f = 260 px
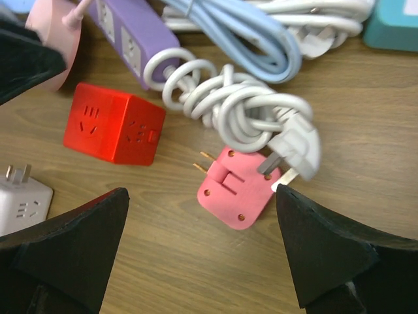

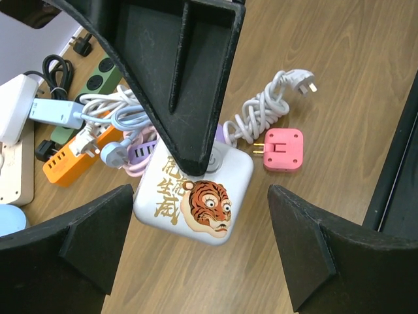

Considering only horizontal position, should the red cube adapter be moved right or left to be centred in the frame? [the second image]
Left.
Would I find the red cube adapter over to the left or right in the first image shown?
Left.
